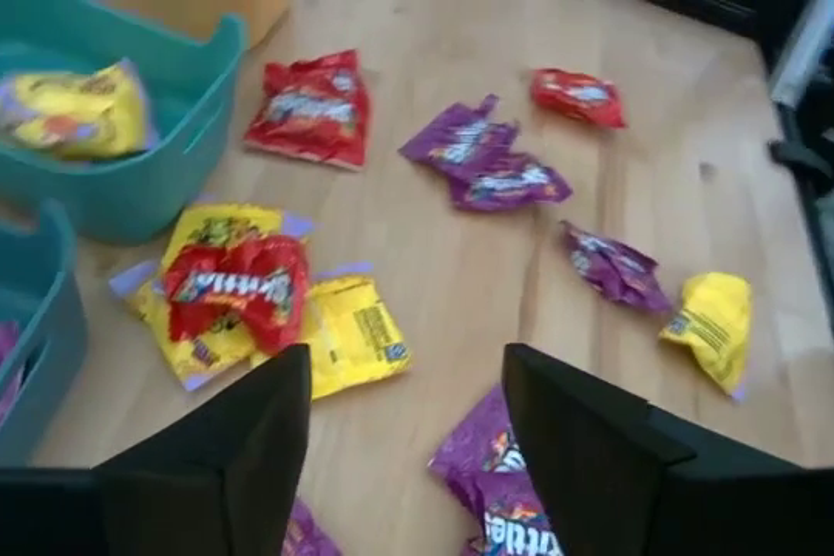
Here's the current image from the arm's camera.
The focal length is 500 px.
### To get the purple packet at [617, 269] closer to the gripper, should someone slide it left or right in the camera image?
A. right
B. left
B

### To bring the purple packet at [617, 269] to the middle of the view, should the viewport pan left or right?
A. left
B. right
B

